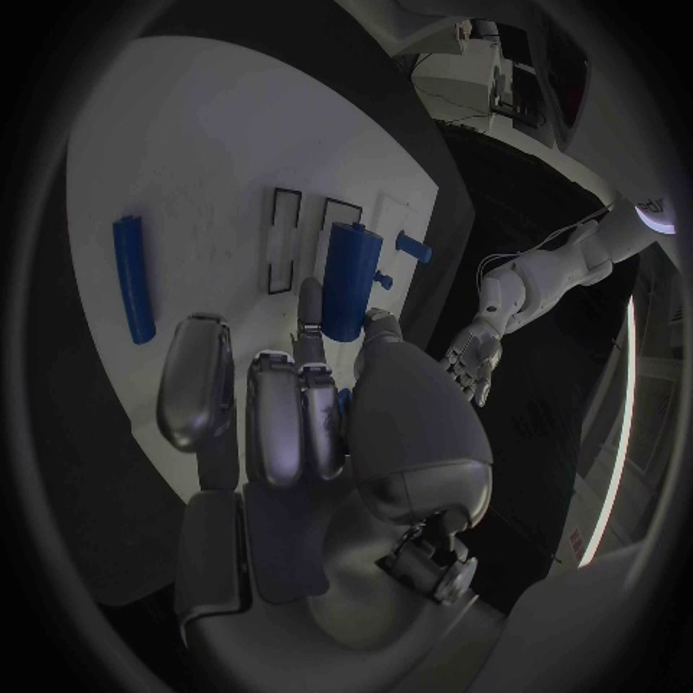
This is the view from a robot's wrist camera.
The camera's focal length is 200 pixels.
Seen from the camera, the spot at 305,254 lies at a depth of 0.13 meters.
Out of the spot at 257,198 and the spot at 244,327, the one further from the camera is the spot at 244,327.
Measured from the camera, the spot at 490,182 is 0.82 meters away.
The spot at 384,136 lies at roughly 0.14 meters from the camera.
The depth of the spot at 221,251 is 0.10 meters.
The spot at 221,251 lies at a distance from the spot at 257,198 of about 0.03 meters.
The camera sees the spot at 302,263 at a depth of 0.14 meters.
